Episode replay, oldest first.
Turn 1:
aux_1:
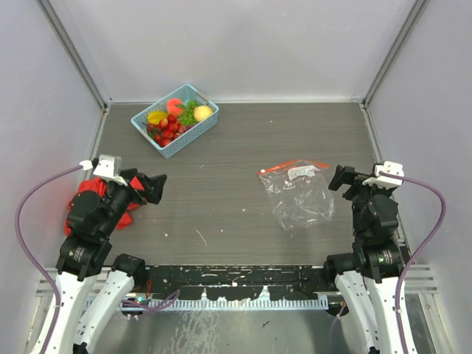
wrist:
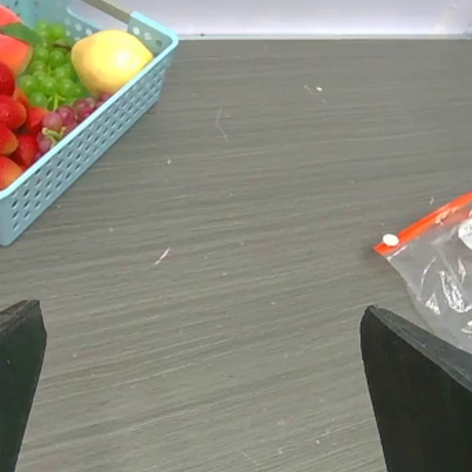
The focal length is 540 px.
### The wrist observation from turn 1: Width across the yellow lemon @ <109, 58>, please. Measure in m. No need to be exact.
0.07 m

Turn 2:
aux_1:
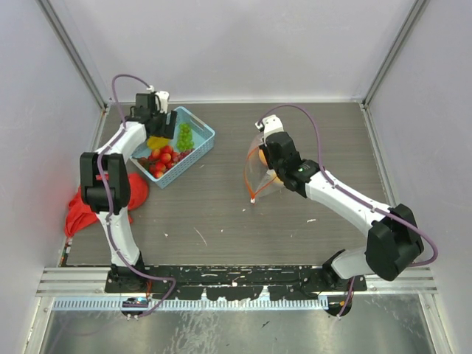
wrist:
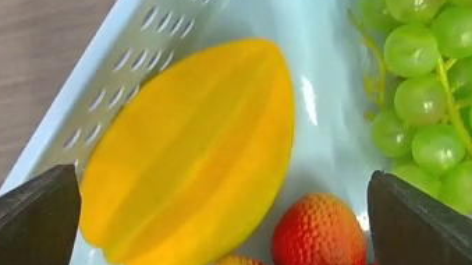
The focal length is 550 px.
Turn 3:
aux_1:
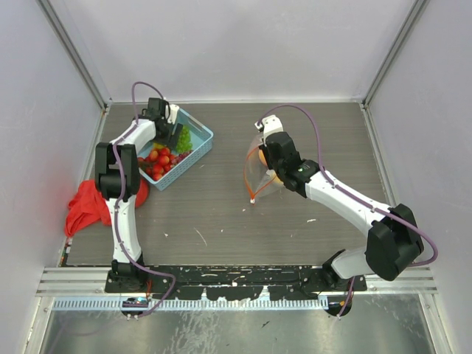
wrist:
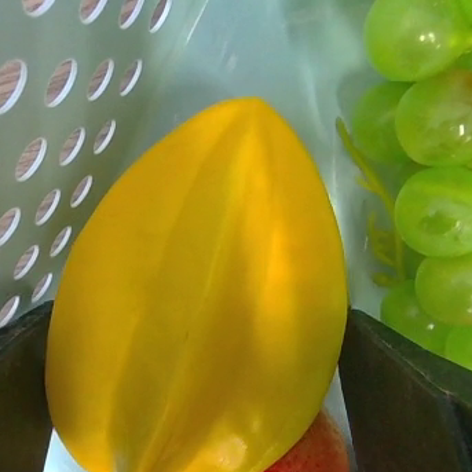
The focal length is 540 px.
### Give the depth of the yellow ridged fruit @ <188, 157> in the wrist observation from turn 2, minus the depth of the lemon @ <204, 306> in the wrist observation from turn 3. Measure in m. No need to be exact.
0.10 m

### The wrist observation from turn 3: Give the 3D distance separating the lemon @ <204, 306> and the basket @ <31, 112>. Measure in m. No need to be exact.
0.04 m

